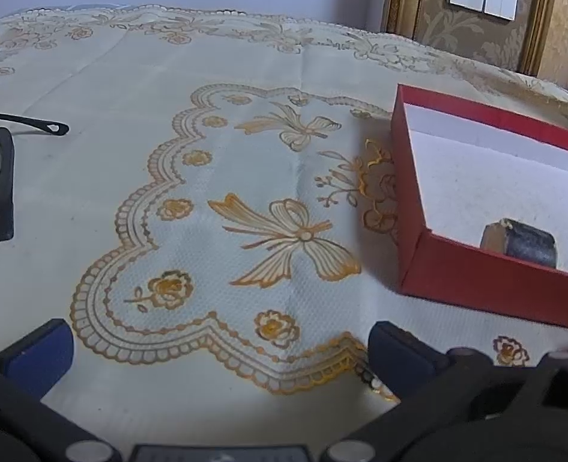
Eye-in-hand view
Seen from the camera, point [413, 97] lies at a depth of 31.2 centimetres.
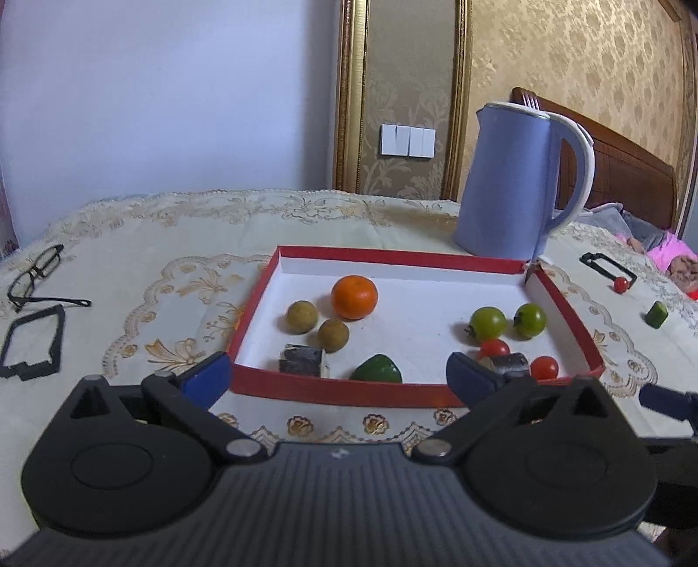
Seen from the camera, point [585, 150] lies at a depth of 30.4 centimetres.
